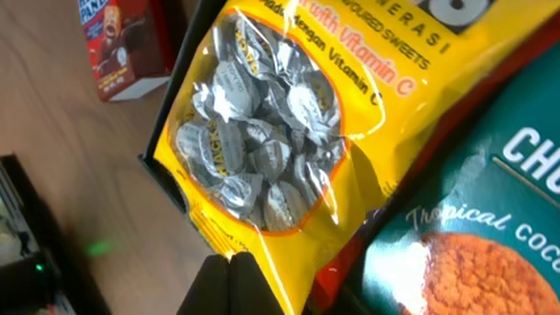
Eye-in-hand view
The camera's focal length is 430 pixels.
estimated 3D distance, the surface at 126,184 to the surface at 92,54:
13.1 centimeters
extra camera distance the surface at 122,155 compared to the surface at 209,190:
20.3 centimeters
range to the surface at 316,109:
14.9 centimeters
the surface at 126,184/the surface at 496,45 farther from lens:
the surface at 126,184
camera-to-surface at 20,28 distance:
49.6 centimeters
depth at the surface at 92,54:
31.3 centimeters
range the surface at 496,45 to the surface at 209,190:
11.6 centimeters
